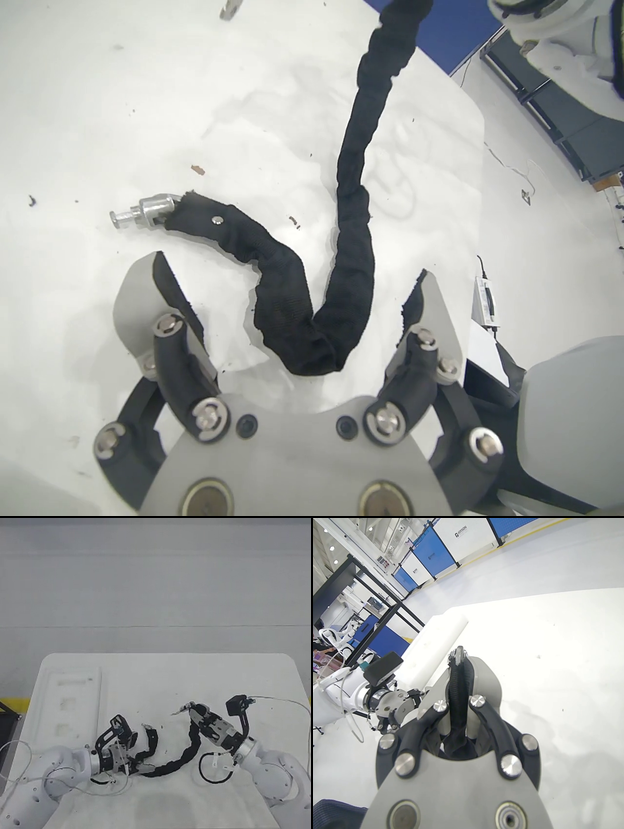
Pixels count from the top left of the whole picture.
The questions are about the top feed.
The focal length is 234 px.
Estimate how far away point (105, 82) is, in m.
0.16
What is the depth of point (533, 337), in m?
1.32
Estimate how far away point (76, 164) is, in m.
0.14
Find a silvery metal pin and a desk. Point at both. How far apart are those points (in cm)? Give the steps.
Silvery metal pin: at (140, 212), depth ≈ 14.0 cm
Desk: at (96, 96), depth ≈ 15.7 cm
Offset across the image ≈ 10.4 cm
Depth offset = 15.7 - 14.0 = 1.7 cm
Straight-line distance = √(offset across the image² + depth offset²) = √(10.4² + 1.7²) = 10.5 cm
